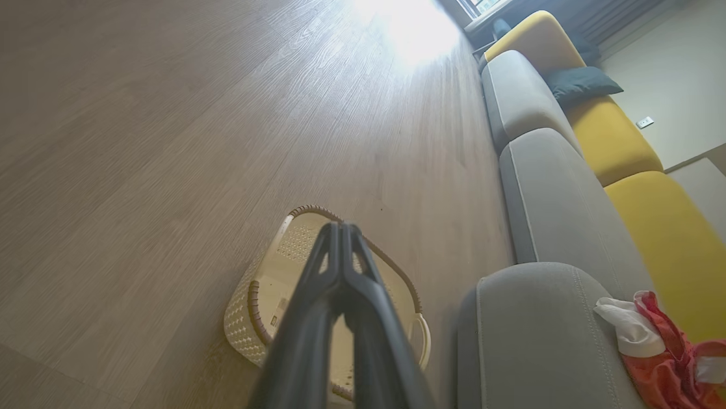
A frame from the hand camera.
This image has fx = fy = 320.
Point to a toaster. I can't spot any toaster.
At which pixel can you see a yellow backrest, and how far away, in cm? (x=670, y=229), 150.4 cm
